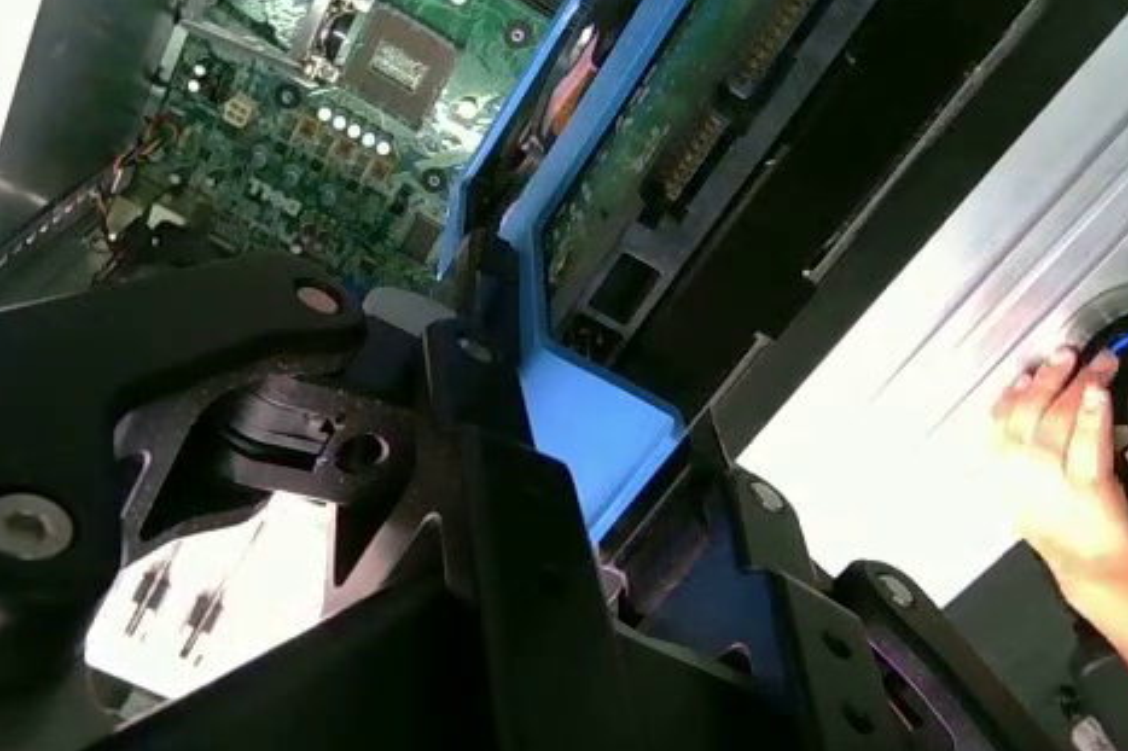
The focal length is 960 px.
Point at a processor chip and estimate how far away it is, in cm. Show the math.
Location: (399, 66)
Opposite edges: (358, 44), (440, 89)
Size in pixels = sqrt((440 - 358)^2 + (89 - 44)^2) = 94 px
True size: about 4.0 cm
Distance from the camera = focal length * true size / size in pixels = 960 * 4.0 / 94 = 40.9 cm
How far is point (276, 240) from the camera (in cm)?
46.1
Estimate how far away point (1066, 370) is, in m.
0.468
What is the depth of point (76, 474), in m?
0.073
